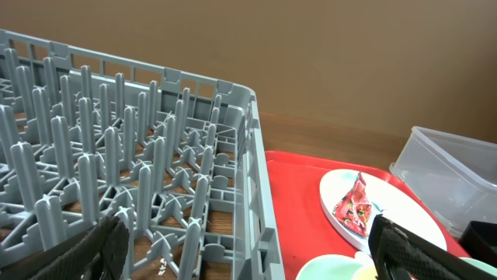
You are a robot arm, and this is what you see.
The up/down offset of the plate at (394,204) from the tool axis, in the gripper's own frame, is 8.2 inches down.
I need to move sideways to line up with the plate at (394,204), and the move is 9.6 inches right.
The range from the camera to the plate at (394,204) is 16.5 inches.
